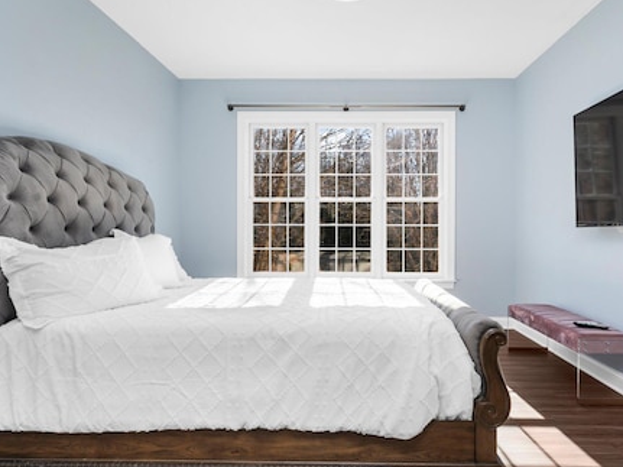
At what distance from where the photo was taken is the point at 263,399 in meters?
1.64

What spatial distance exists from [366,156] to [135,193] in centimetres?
227

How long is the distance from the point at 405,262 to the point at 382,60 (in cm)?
197

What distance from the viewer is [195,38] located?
3491 millimetres

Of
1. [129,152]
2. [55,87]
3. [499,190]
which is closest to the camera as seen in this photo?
[55,87]

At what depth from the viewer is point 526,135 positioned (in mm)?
3881

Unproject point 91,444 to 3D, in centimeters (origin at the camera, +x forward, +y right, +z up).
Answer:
(173, -84, -82)

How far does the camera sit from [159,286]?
2.53 metres

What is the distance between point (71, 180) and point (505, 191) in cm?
370

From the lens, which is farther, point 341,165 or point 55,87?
point 341,165

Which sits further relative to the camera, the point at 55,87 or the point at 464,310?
the point at 55,87

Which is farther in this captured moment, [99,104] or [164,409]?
[99,104]

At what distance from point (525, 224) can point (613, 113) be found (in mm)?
1663

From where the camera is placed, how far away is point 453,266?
4202mm

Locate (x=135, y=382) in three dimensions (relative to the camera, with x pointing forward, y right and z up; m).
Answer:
(1.69, -0.67, -0.57)

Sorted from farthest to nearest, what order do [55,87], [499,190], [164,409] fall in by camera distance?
[499,190], [55,87], [164,409]

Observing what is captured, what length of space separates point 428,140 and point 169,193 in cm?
264

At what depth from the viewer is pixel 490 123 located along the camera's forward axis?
417 cm

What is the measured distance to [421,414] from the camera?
5.11 feet

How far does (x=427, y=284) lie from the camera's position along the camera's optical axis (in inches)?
101

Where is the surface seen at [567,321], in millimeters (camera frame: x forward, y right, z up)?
(2683, 1705, -586)

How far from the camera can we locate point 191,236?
4453 mm

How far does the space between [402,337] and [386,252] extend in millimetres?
2798
